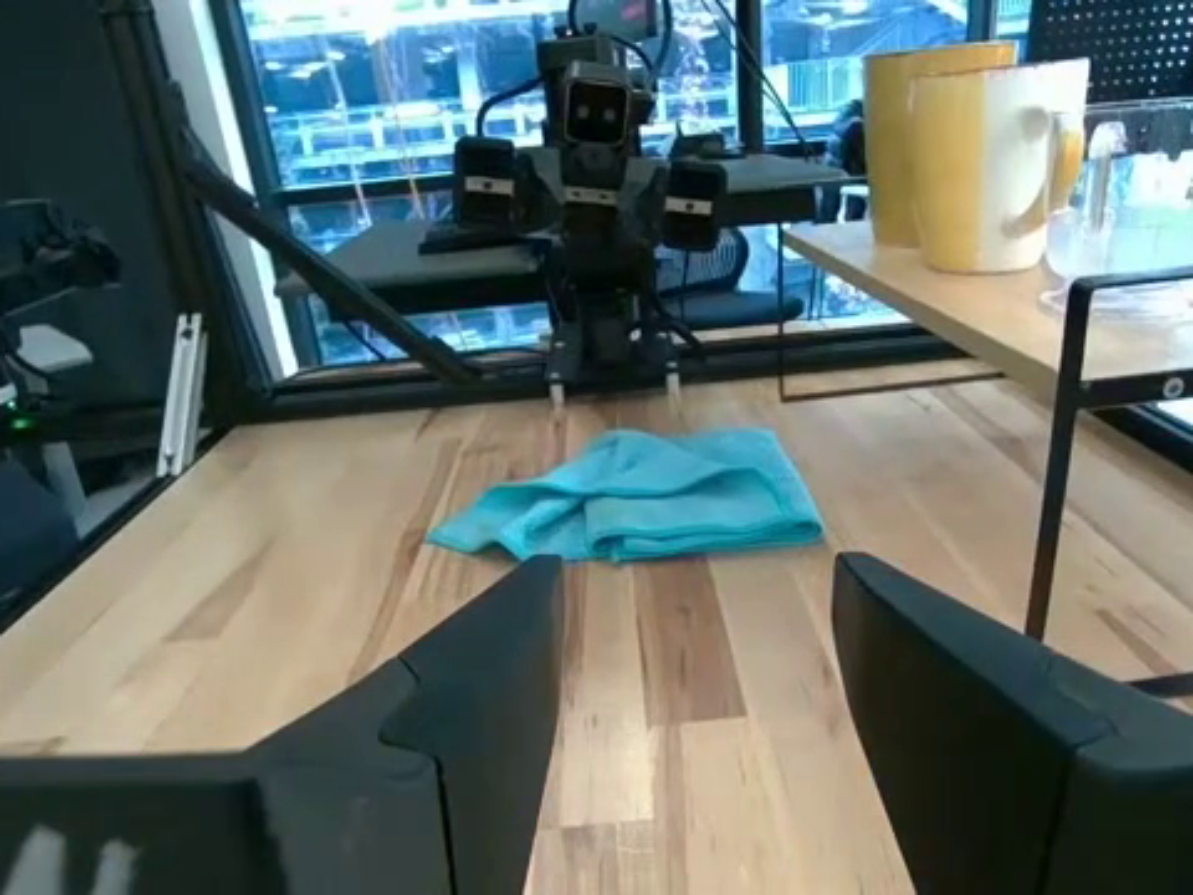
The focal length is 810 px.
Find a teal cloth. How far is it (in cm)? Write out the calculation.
Location: (652, 498)
Endpoints: (483, 495), (809, 495)
Size in the image = 809 - 483 = 326 px
Actual size ≈ 21.2 cm
Distance from the camera = focal length × actual size / size in the image = 810 × 21.2 / 326 = 52.7 cm
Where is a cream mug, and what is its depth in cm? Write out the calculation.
Location: (995, 115)
Endpoints: (999, 68), (999, 272)
Size in the image = 272 - 68 = 204 px
Actual size ≈ 10.2 cm
Distance from the camera = focal length × actual size / size in the image = 810 × 10.2 / 204 = 40.5 cm
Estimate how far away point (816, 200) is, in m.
1.08
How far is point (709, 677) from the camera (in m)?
0.37
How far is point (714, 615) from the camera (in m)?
0.41
